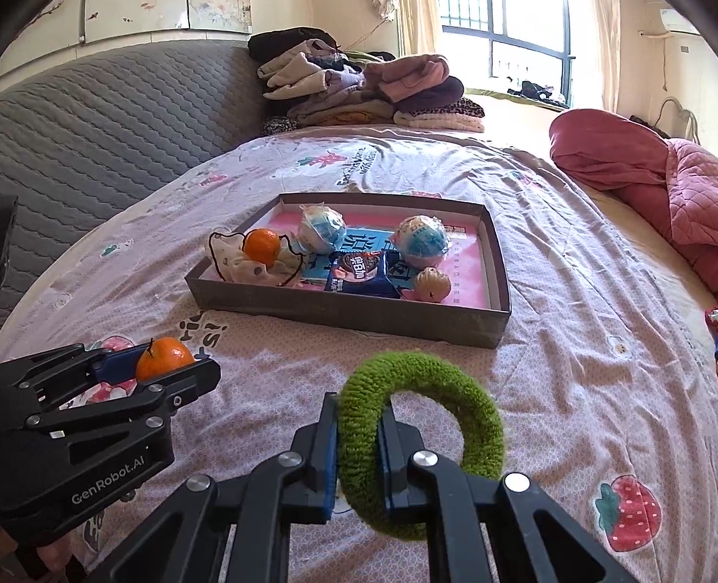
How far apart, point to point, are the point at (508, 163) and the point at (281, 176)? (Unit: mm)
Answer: 504 mm.
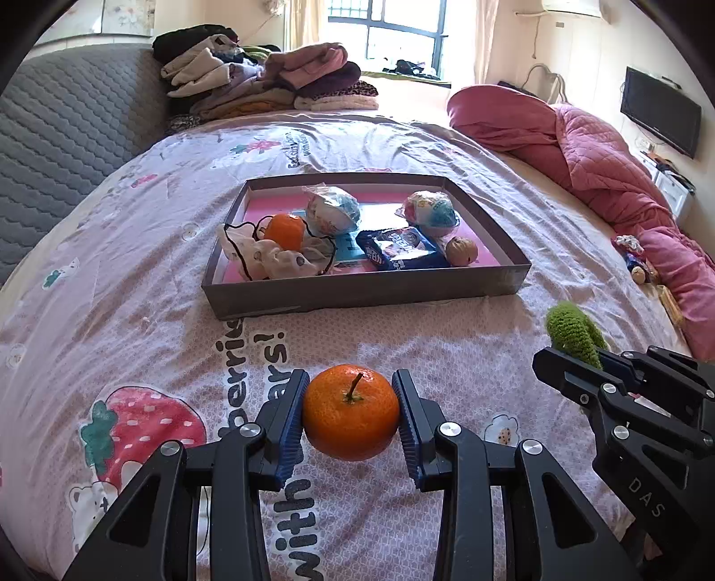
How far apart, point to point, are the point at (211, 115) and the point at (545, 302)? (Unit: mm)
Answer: 1367 mm.
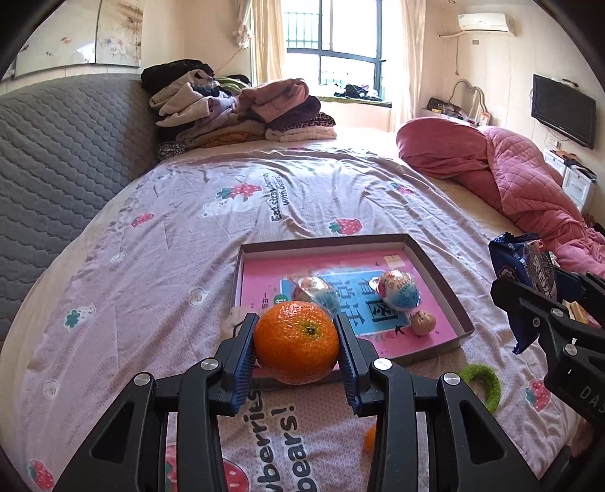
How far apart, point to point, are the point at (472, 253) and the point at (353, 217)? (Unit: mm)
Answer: 280 mm.
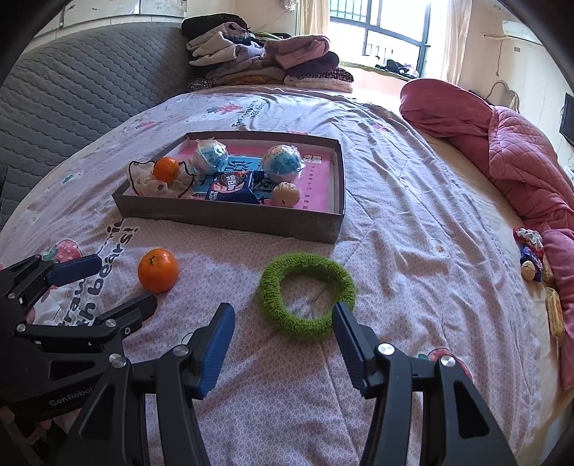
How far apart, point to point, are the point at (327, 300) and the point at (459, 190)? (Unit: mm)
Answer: 383 mm.
